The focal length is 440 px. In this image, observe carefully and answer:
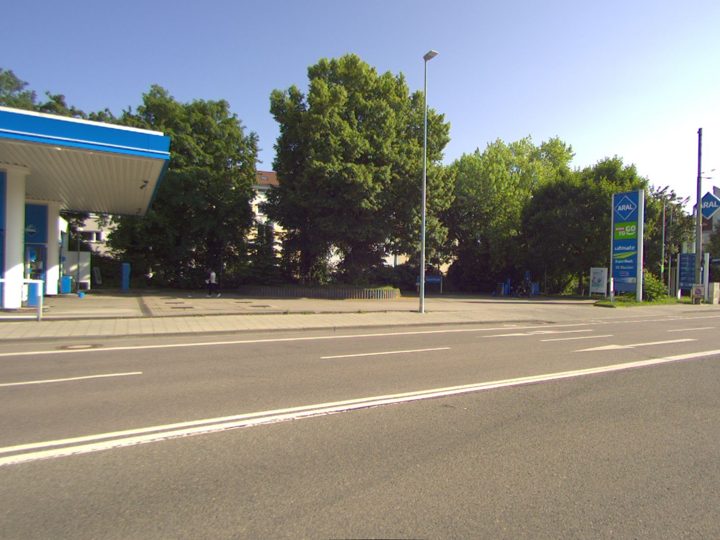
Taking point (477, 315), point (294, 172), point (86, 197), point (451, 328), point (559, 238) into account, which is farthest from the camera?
point (559, 238)

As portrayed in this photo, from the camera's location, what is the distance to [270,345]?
912 cm

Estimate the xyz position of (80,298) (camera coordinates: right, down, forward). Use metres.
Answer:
(-12.25, 1.20, 20.02)

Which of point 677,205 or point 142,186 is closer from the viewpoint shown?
point 142,186

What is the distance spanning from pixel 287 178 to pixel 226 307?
17.4 meters

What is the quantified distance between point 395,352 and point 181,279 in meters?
31.3

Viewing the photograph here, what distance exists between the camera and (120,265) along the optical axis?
2982 cm

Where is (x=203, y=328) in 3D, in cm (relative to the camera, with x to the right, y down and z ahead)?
(-416, 151, 1201)

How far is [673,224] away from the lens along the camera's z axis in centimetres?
3430

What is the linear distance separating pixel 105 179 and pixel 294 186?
38.0 ft

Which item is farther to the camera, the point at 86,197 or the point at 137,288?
the point at 137,288

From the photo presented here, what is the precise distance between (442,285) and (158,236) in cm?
2548

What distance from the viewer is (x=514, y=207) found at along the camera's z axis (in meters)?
46.7

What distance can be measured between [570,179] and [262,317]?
29.4 metres

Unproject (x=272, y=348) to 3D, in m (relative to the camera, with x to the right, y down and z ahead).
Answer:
(-1.70, 1.47, 8.76)

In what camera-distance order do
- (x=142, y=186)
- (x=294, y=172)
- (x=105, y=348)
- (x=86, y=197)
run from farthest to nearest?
(x=294, y=172)
(x=86, y=197)
(x=142, y=186)
(x=105, y=348)

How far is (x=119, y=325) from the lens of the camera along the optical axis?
458 inches

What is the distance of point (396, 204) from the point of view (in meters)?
32.8

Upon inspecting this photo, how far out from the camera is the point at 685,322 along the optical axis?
15.1 m

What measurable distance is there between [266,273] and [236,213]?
25.3 feet

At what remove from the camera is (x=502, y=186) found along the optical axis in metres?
40.6

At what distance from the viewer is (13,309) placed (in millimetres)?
12296

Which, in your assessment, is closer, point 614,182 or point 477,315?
point 477,315
